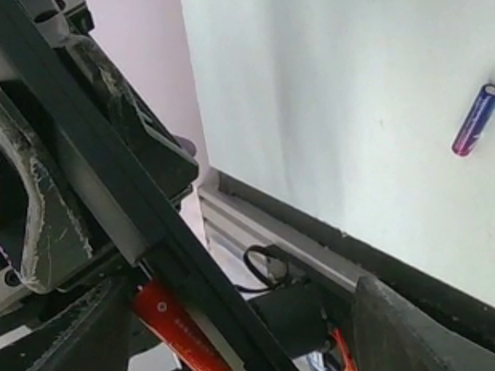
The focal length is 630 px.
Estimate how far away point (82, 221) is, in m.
0.170
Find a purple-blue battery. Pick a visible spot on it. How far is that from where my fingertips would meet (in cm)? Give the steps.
Where the fingertips would meet: pixel (243, 288), depth ≈ 14.9 cm
Purple-blue battery: pixel (489, 95), depth ≈ 31.1 cm
Ahead = object depth − fingertip depth = 31.1 − 14.9 = 16.2 cm
Right of the fingertips ≈ 12.1 cm
Down from the fingertips ≈ -7.8 cm
Straight-line distance = √(ahead² + right² + down²) = √(16.2² + 12.1² + (-7.8)²) = 21.7 cm
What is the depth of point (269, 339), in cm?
13.1
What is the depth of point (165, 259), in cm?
12.8
